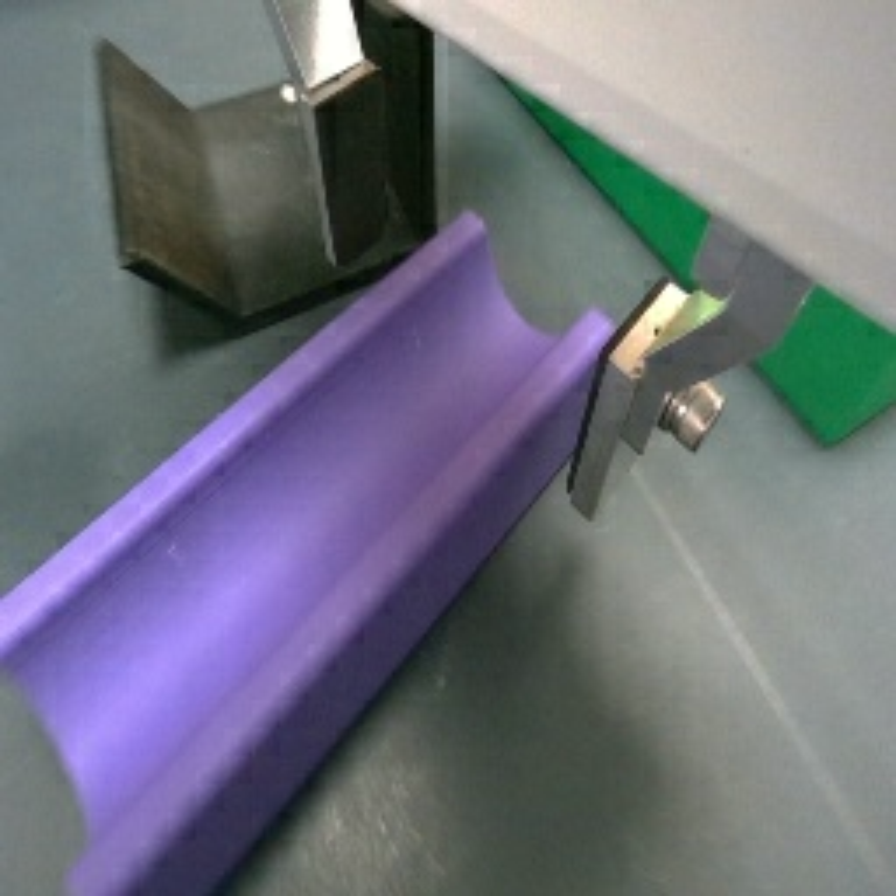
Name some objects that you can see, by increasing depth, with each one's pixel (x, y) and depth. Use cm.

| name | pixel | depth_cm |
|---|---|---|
| purple plastic channel | [190, 656] | 12.6 |
| green board | [834, 369] | 16.2 |
| black metal bracket | [215, 204] | 22.3 |

